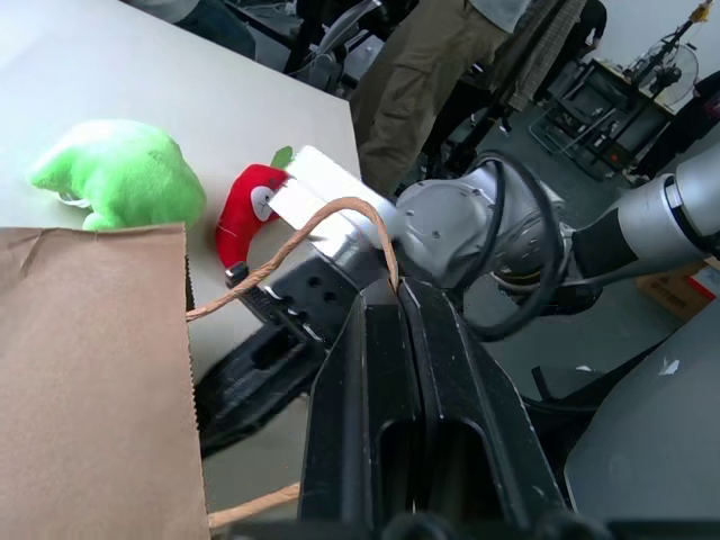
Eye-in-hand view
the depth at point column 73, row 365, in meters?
0.11 meters
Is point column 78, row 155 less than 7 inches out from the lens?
no
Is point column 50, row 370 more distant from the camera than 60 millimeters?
yes
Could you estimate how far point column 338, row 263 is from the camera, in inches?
8 inches
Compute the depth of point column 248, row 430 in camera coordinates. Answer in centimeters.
16 centimeters
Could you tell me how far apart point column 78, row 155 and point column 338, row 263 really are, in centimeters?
19 centimeters
